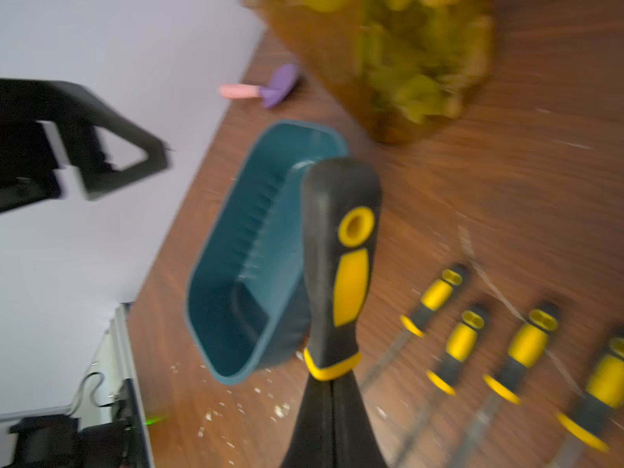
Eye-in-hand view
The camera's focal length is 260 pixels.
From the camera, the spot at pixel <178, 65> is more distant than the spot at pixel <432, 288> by 32.3 cm.
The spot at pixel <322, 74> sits 23.2 cm from the camera.
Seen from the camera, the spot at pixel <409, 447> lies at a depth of 18.9 cm.
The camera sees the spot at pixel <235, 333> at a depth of 31.6 cm.
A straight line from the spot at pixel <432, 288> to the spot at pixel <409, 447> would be 10.8 cm long.
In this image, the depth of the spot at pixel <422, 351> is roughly 20.1 cm.
